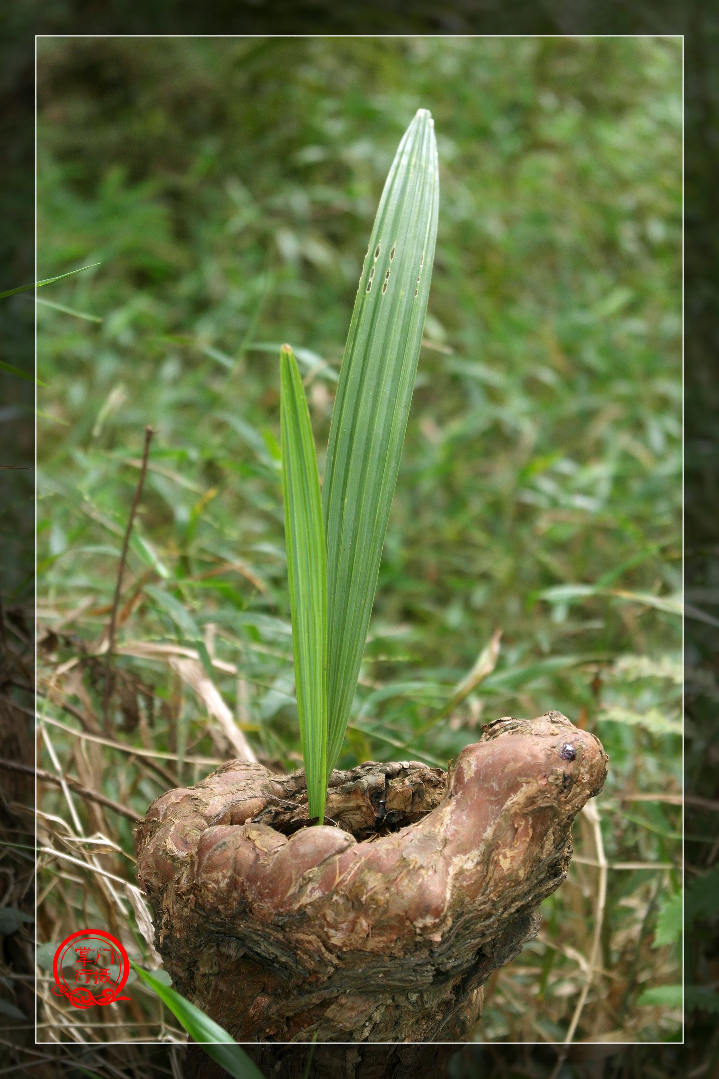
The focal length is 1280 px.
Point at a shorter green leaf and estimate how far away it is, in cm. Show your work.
Location: (306, 578)
Endpoints: (287, 345), (319, 821)
Size in pixels = sqrt((319 - 287)**2 + (821 - 345)**2) = 477 px
Physical size ~ 19.7 cm
Distance = focal length * physical size / size in pixels = 1280 * 19.7 / 477 = 52.9 cm
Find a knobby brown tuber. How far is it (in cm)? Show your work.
Location: (363, 884)
Endpoints: (159, 948), (599, 790)
Size in pixels = sqrt((599 - 159)**2 + (948 - 790)**2) = 468 px
Physical size ~ 17.7 cm
Distance = focal length * physical size / size in pixels = 1280 * 17.7 / 468 = 48.4 cm
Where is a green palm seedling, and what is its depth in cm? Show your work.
Location: (356, 454)
Endpoints: (312, 816), (420, 109)
Size in pixels = sqrt((420 - 312)**2 + (816 - 109)**2) = 715 px
Physical size ~ 30.1 cm
Distance = focal length * physical size / size in pixels = 1280 * 30.1 / 715 = 53.9 cm
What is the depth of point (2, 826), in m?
0.641
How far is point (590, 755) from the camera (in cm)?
48.3
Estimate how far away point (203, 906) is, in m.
0.484
